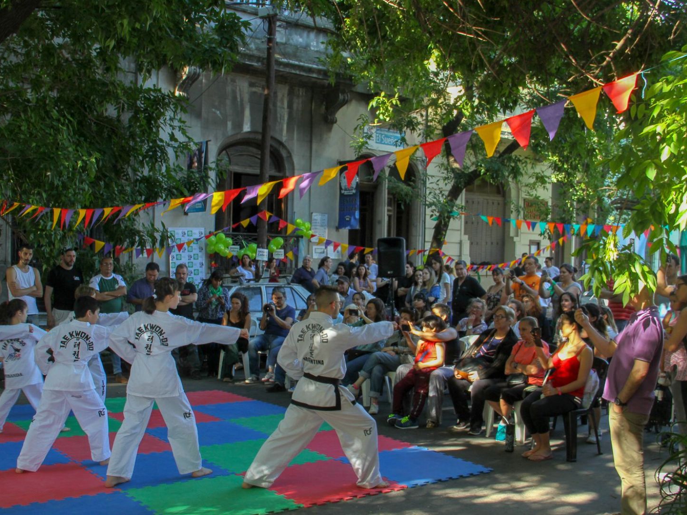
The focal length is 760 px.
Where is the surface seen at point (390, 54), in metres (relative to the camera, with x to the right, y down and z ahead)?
(0.68, -2.92, 10.85)

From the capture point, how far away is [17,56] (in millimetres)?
12525

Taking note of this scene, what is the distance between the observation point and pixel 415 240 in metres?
22.3

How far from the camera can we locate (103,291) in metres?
11.3

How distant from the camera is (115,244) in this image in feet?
40.6

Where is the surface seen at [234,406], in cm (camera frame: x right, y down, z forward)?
(-138, 189, 956)

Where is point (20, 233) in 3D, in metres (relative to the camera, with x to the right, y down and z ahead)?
(-4.49, -0.33, 10.43)

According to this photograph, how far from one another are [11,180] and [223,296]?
362 centimetres

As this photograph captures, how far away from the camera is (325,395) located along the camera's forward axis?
585cm

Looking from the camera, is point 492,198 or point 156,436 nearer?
point 156,436

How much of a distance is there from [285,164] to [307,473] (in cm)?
1399

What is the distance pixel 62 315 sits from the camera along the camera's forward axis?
11576 mm

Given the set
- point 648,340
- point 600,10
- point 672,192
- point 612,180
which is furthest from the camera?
point 612,180

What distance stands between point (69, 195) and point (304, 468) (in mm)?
5683

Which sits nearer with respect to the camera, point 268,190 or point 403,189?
point 268,190

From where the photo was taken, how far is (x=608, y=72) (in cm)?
1012

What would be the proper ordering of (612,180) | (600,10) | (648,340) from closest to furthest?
(648,340) < (600,10) < (612,180)

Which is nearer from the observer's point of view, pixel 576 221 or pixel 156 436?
pixel 156 436

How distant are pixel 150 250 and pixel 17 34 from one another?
13.0 feet

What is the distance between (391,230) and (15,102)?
42.8 ft

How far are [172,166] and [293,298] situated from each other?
3.92 metres

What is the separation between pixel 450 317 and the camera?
10479mm

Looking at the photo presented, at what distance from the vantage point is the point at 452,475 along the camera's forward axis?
6550 millimetres
